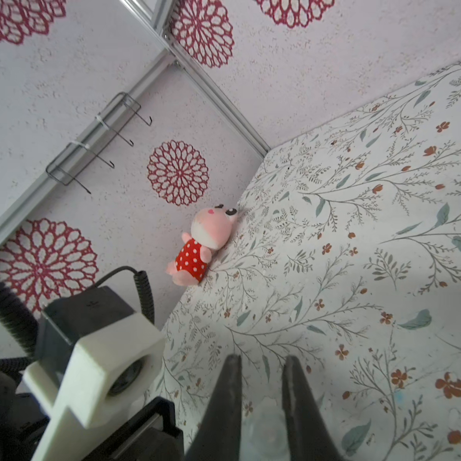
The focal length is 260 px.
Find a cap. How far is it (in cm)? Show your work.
Location: (266, 419)
Edge pixels: (242, 429), (286, 429)
Size in pixels = 286 - 242 = 44 px
True size: about 1.1 cm
Distance = focal length * true size / size in pixels = 260 * 1.1 / 44 = 6.5 cm
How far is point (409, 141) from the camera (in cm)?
36.8
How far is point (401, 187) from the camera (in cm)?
33.0
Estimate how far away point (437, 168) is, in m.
0.306
